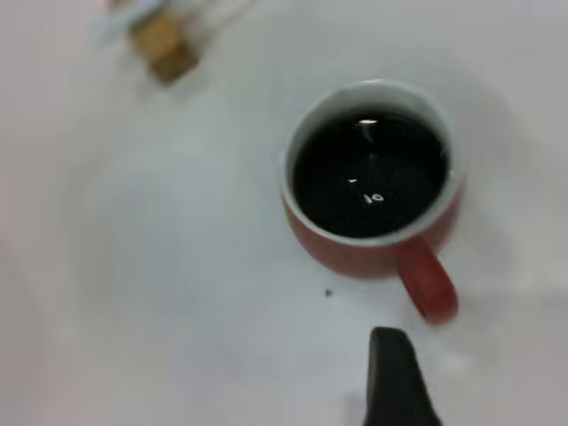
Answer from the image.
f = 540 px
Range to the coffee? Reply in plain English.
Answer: Relative to the camera, the coffee sits at a depth of 325 millimetres.
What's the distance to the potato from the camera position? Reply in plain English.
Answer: I can't see the potato here.
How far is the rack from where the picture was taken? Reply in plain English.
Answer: I'd need a view that shows the rack, and this one doesn't.
